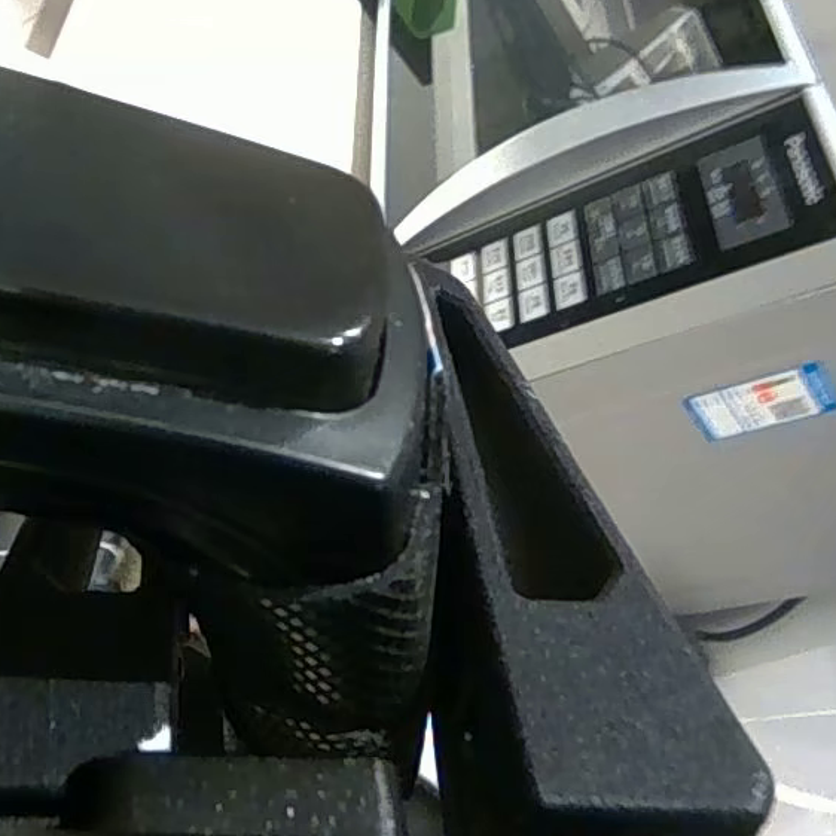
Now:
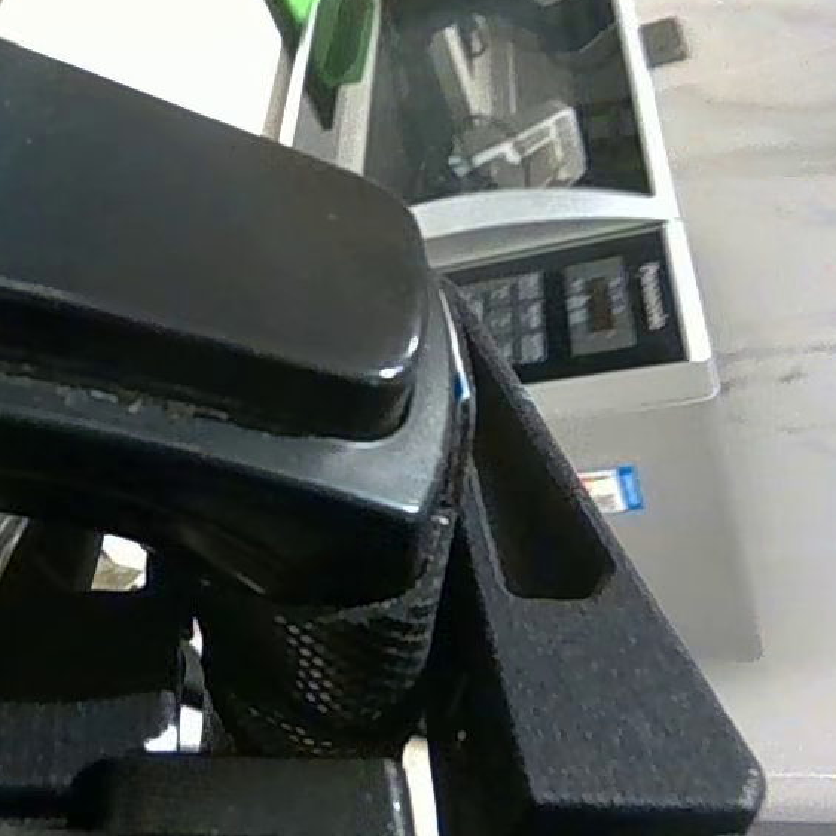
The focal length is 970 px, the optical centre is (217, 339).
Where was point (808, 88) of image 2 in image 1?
out of view
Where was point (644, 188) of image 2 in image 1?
[777, 59]
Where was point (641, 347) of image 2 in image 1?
[800, 226]
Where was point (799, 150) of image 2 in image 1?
out of view
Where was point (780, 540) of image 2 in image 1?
out of view
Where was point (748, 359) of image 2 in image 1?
out of view
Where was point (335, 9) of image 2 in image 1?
out of view
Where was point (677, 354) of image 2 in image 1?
out of view
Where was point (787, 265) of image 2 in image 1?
out of view
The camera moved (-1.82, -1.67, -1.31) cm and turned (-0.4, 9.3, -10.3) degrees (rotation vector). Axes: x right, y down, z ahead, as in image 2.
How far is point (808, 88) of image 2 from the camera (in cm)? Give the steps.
Same point in image 1: out of view, so can't triangulate
Estimated depth ≈ 107.5 cm
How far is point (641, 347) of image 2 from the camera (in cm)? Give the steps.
Same point in image 1: (800, 226)
Lens distortion: small
Corrected for the turn = (800, 226) rotated by (0.4, -9.3, 10.3) degrees = (614, 313)
Disparity in y = 313 - 347 = -34 px
Pixels from centre = 313 - 339 = -26 px
Depth = (focal length × move down - pixels from centre × move ahead) / disparity = (970 × (-1.67) - (-26) × (-1.31)) / (-34) = (-1619.9 - 34.06) / (-34) = -1653.96 / (-34) = 48.6 cm
